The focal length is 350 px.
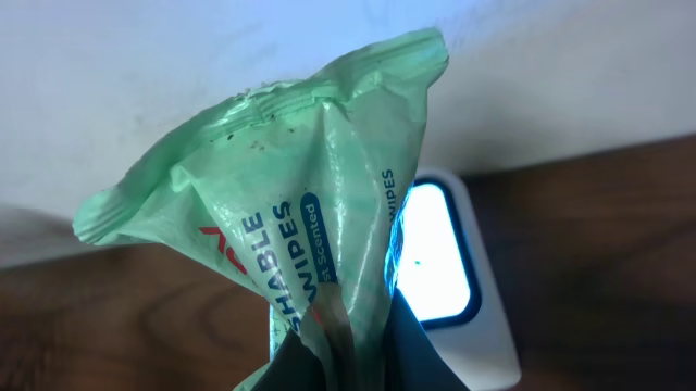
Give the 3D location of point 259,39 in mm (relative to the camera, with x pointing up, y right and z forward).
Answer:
(97, -53, 220)

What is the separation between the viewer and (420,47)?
84mm

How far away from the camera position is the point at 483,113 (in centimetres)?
25.4

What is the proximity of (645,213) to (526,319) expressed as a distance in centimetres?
11.0

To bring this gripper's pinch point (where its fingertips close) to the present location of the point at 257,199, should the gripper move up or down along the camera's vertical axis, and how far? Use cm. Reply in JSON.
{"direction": "up", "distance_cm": 3.4}

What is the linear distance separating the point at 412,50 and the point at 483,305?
14.5 cm

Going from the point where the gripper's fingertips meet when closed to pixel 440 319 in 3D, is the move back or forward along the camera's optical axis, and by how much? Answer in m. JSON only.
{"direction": "forward", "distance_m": 0.091}

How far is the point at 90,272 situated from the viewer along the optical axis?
46.5cm

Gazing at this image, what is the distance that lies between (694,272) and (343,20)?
0.256 meters

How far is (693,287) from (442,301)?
0.152 meters

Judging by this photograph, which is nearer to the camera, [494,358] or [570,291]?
[494,358]

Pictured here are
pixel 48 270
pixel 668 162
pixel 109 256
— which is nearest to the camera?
pixel 668 162

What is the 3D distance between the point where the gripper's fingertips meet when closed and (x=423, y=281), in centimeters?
11.2

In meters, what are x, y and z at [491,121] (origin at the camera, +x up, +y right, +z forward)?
(0.054, 0.108, 0.259)

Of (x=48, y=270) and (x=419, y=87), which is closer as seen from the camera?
(x=419, y=87)

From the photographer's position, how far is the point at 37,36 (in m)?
0.233

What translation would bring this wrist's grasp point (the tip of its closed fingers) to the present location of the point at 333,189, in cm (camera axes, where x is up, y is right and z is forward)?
(3.6, -0.2, -2.0)

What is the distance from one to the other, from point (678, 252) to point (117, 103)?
1.320 feet

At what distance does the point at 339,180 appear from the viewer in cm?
7.5

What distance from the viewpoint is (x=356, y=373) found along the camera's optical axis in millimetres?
71

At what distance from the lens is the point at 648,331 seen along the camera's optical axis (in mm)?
200

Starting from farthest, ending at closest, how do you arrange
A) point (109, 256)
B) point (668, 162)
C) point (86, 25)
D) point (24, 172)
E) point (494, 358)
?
point (109, 256) > point (24, 172) > point (668, 162) > point (86, 25) > point (494, 358)

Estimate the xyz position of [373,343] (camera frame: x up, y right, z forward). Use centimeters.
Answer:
(-3.0, 0.6, 7.1)

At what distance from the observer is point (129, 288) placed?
16.21 inches

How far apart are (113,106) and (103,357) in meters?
0.263

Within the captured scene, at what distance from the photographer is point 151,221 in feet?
0.293

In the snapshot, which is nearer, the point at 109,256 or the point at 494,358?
the point at 494,358
